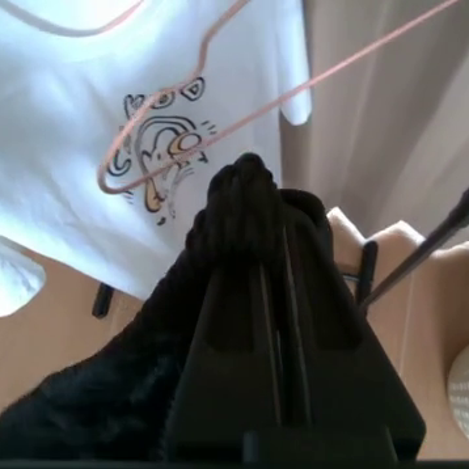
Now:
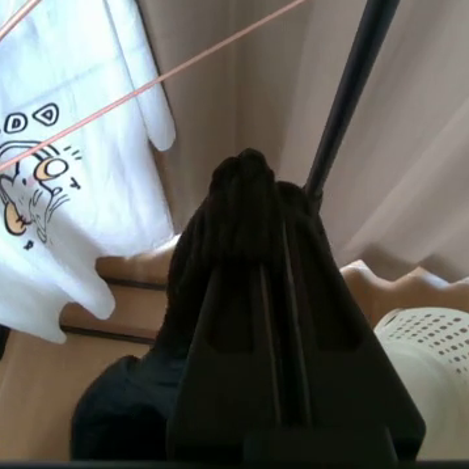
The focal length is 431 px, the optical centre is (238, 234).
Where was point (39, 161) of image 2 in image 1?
[176, 136]
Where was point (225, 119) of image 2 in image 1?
[359, 89]
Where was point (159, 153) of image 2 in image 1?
[291, 127]
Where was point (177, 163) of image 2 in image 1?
[308, 136]
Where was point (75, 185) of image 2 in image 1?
[203, 159]
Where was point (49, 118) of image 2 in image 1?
[194, 93]
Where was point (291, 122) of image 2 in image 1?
[444, 95]
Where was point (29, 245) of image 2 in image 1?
[162, 221]
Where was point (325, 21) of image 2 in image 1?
out of view
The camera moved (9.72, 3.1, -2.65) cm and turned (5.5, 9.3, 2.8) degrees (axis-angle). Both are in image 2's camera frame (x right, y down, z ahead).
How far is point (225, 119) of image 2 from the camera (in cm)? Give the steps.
Same point in image 1: (359, 89)
Lens distortion: small
Without the rotation = (359, 89) rotated by (-5.5, -9.3, -2.8) degrees = (278, 134)
Disparity in x = 278 - 225 = 53 px
Pixels from centre = 278 - 238 = 40 px
Depth = (focal length · move right - pixels from centre · move ahead) / disparity = (431 · 9.72 - 40 · (-2.65)) / 53 = (4189.32 - (-106)) / 53 = 4295.32 / 53 = 81.0 cm
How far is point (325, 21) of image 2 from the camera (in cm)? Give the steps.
Same point in image 1: out of view, so can't triangulate
Depth ≈ 52.3 cm
